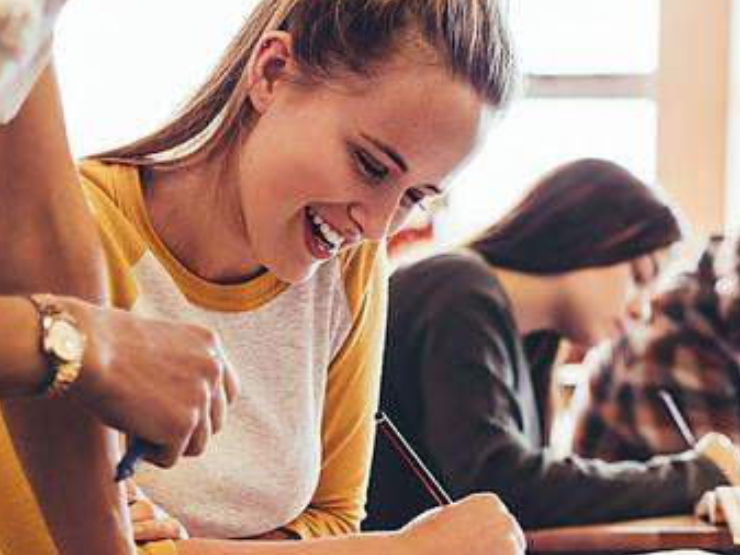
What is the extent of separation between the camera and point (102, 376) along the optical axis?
0.85 metres

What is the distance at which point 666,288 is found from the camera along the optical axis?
10.6 ft

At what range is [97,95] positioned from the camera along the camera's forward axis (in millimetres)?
5712

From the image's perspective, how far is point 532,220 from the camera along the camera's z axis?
2.66 metres

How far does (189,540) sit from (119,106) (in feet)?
14.6

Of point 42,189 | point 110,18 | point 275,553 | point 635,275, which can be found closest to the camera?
point 42,189

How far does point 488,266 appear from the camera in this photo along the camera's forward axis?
2.47 metres

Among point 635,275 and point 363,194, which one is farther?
point 635,275

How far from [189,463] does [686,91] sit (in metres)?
4.44

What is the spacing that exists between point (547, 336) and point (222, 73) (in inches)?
46.1

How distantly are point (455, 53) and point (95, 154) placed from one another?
0.32 meters

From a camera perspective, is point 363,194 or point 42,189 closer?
point 42,189

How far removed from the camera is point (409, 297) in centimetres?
232

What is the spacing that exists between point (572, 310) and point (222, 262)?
1.16 meters

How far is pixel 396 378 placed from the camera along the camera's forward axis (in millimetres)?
2269

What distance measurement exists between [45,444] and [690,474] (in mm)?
1324

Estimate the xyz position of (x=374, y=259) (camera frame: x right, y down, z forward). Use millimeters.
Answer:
(4, -16, 1637)

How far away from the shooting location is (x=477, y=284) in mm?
2323

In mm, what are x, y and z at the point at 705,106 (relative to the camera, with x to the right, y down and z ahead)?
(1025, -523, 5690)

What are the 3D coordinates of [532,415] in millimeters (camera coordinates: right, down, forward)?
(219, 186, 2490)

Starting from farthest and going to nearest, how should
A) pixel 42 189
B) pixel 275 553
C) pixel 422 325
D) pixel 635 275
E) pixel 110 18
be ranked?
pixel 110 18, pixel 635 275, pixel 422 325, pixel 275 553, pixel 42 189

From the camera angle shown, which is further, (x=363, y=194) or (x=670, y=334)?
(x=670, y=334)

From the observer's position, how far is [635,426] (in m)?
2.97
